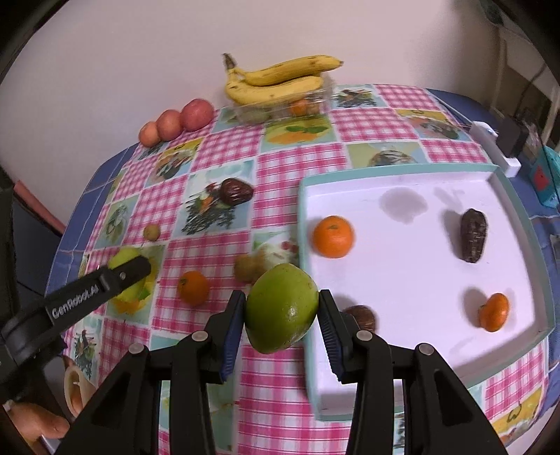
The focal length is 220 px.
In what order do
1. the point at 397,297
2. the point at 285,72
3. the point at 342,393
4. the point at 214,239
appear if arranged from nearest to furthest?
the point at 342,393 < the point at 397,297 < the point at 214,239 < the point at 285,72

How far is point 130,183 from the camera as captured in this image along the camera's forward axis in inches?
14.82

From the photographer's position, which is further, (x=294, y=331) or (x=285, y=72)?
(x=285, y=72)

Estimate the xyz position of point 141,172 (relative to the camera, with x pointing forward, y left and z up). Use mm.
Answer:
(381, 298, 149)

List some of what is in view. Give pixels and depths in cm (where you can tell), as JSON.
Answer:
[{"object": "brown fruit", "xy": [362, 314], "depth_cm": 14.7}, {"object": "dark box", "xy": [515, 136]}, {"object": "mandarin", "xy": [495, 311]}, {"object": "white tray", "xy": [394, 169], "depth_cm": 20.2}, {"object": "small yellowish fruit", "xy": [152, 231], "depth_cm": 26.0}, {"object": "brownish fruit", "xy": [246, 267], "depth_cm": 20.2}]

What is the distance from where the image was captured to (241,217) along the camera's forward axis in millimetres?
253

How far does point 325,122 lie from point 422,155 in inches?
6.30

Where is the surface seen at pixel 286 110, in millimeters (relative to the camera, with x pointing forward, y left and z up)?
(313, -13, 219)

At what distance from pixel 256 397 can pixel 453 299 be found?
0.201 m

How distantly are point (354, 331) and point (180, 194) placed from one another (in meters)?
0.313

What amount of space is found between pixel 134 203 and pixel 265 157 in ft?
0.873

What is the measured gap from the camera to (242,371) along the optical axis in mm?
168

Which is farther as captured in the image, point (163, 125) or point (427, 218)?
point (163, 125)

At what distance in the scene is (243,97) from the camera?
0.950ft

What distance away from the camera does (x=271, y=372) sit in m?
0.163

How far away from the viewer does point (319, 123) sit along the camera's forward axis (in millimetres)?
305

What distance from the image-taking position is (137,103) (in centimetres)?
40.6

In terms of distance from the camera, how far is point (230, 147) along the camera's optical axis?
1.061 ft
